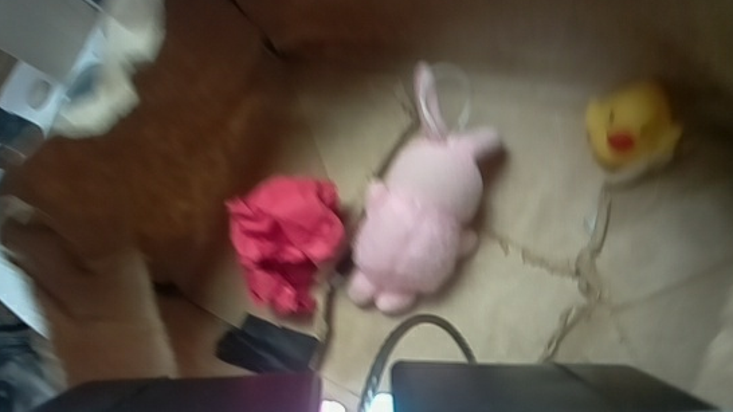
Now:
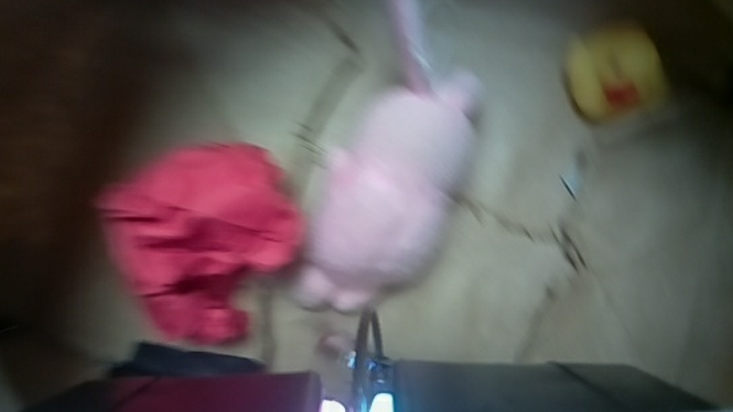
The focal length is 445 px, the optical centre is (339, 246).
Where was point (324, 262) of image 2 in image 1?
[361, 264]
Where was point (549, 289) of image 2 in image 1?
[566, 317]
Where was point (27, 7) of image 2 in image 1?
[206, 92]
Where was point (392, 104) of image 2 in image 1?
[415, 152]
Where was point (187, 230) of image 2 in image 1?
[268, 226]
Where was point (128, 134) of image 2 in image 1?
[261, 175]
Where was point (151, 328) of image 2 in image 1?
[252, 307]
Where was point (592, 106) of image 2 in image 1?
[606, 157]
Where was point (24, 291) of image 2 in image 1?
[182, 272]
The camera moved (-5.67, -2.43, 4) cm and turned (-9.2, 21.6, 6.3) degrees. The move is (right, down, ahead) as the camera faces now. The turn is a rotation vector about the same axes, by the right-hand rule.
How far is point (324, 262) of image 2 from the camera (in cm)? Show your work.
Match in image 1: (361, 264)
Lens distortion: small
With the camera's turn undone = (361, 264) rotated by (9.2, -21.6, -6.3) degrees = (185, 198)
Shift in x = 185 - 324 = -139 px
Pixels from centre = 185 - 339 = -154 px
Depth = (focal length * move right - pixels from centre * move ahead) / shift = (445 * (-5.67) - (-154) * 4) / (-139) = (-2523.15 - (-616)) / (-139) = -1907.15 / (-139) = 13.7 cm
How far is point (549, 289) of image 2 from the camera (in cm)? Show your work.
Match in image 1: (566, 317)
Lens distortion: small
With the camera's turn undone = (566, 317) rotated by (9.2, -21.6, -6.3) degrees = (382, 227)
Shift in x = 382 - 549 = -167 px
Pixels from centre = 382 - 339 = 43 px
Depth = (focal length * move right - pixels from centre * move ahead) / shift = (445 * (-5.67) - 43 * 4) / (-167) = (-2523.15 - 172) / (-167) = -2695.15 / (-167) = 16.1 cm
